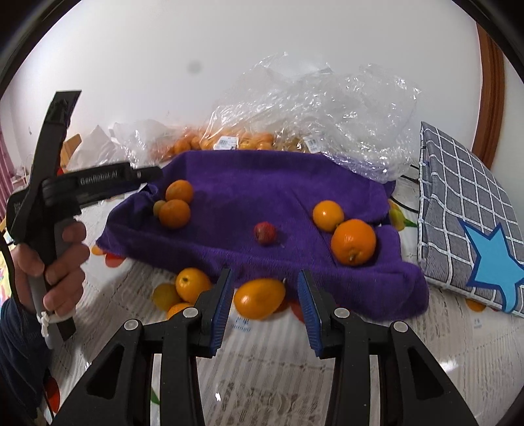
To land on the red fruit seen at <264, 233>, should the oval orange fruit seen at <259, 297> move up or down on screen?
Up
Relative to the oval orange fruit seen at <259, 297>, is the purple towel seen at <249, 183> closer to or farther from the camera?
Farther
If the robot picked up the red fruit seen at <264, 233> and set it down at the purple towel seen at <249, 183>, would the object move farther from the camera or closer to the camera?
Farther
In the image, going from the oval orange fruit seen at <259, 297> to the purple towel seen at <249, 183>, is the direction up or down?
Up
